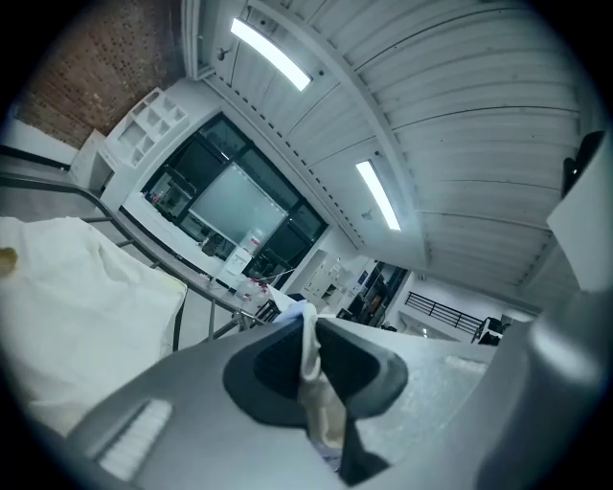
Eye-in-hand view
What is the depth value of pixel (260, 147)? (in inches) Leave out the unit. 97.2
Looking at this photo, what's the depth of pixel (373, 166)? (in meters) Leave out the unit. 1.365
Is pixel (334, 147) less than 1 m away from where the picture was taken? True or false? false
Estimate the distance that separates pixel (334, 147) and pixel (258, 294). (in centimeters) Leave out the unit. 262.8
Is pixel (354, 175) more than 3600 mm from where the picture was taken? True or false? false
